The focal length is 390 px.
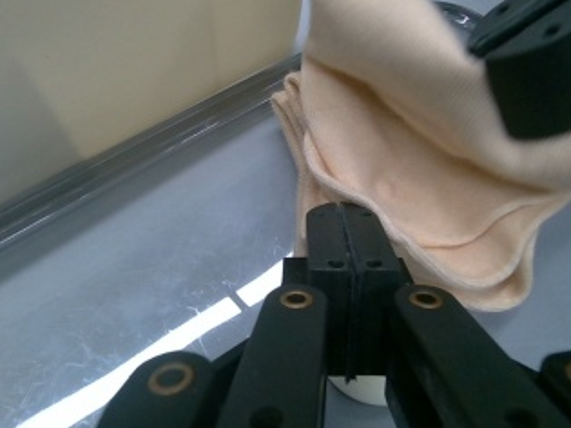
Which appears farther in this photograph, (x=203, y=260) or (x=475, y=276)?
(x=203, y=260)

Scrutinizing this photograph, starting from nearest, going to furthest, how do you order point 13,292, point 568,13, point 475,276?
point 568,13 < point 475,276 < point 13,292

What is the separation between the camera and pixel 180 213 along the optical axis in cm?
13.2

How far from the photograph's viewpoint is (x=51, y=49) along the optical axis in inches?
4.04

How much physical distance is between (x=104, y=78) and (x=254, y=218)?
0.062 metres

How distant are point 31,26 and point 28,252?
0.066m

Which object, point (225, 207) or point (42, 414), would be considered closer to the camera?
point (42, 414)

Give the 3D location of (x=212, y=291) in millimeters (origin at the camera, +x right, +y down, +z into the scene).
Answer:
(-22, 23, 120)

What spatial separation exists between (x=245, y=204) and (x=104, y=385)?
6.7 centimetres

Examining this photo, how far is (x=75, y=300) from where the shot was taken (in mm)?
117

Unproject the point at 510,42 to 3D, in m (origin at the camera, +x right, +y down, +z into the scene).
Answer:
(0.044, -0.034, 0.076)

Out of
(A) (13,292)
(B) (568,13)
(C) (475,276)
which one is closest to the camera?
(B) (568,13)

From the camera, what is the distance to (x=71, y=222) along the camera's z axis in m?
0.129

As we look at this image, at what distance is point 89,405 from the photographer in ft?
0.339

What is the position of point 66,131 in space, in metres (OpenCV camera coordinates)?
(-0.068, -0.026, 0.124)

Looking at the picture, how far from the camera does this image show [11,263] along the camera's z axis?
122mm

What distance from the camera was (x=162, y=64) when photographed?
13.0 cm

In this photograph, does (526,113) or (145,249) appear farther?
(145,249)

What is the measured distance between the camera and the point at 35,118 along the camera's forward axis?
0.114 meters

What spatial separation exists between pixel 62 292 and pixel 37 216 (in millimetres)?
28

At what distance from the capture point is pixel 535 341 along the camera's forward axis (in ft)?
0.375

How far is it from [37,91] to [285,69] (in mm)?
92
